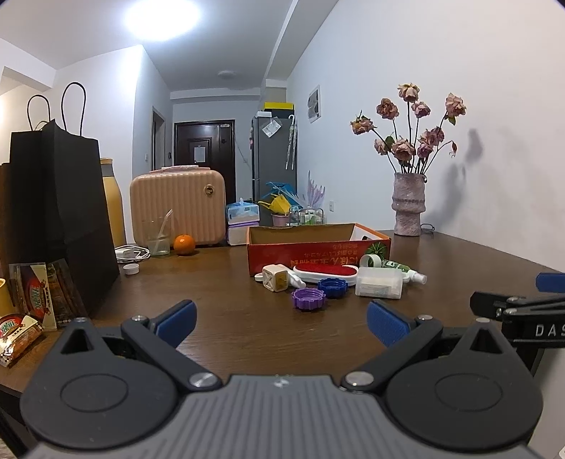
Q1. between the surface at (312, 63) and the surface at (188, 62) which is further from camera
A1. the surface at (188, 62)

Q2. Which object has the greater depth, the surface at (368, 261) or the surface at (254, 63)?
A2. the surface at (254, 63)

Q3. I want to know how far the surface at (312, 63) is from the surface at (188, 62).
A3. 189 centimeters

